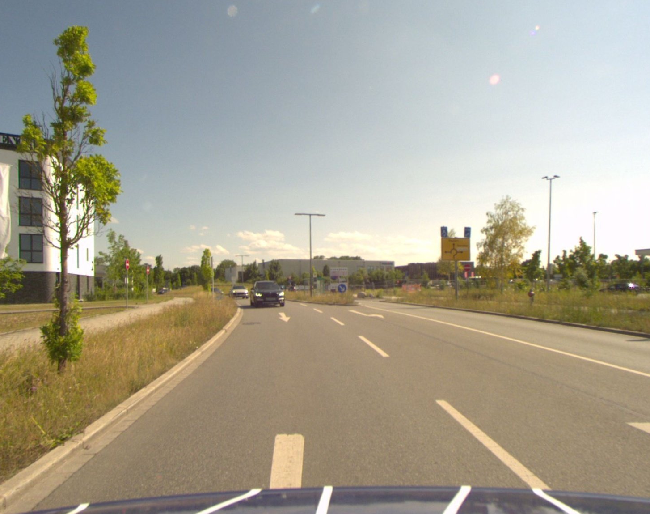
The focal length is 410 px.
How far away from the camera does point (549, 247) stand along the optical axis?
34.2 m

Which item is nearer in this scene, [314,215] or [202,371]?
[202,371]

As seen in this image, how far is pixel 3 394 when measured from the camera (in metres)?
5.19

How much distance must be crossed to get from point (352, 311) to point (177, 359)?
13304mm

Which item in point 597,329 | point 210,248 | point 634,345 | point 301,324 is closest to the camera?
point 634,345

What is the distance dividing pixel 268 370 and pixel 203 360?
1.92 m

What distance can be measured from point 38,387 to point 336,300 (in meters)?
21.3

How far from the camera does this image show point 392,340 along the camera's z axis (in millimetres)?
10525

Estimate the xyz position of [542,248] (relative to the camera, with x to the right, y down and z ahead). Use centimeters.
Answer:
(2557, -87, 4779)

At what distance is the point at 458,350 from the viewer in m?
8.95

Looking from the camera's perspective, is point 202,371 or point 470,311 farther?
point 470,311

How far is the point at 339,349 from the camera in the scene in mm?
9424

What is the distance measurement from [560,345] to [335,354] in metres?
5.50

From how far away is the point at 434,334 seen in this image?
37.6ft

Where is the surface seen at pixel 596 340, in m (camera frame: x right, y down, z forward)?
(7.07, 2.18, 10.40)

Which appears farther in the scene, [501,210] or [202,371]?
[501,210]

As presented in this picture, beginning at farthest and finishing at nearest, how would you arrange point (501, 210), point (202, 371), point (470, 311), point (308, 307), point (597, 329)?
point (501, 210) → point (308, 307) → point (470, 311) → point (597, 329) → point (202, 371)

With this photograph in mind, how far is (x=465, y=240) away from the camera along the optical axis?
2459 centimetres

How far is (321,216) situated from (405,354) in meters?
25.8

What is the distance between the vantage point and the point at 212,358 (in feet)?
29.0

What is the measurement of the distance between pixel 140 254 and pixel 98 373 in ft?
166

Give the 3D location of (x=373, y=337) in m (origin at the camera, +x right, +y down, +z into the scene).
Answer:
(1.37, 2.26, 11.30)

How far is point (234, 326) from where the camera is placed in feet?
49.0
